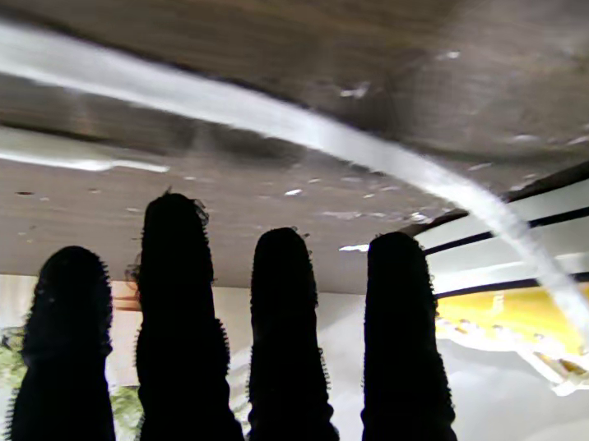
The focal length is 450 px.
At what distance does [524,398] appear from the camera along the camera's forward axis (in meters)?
0.608

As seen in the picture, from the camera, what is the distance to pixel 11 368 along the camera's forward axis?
395 mm

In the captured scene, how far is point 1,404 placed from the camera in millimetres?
385

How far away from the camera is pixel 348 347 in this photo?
541 millimetres
